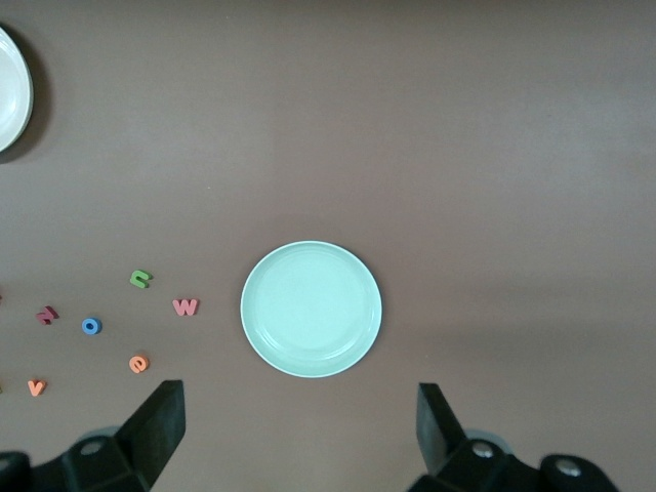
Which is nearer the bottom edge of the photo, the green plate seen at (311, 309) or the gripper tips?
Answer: The gripper tips.
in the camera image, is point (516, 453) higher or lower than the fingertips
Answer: Lower.
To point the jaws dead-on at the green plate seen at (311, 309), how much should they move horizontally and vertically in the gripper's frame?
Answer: Left 1.3 cm, down 7.6 cm.
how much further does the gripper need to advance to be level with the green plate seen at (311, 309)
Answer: Approximately 40.4 cm.
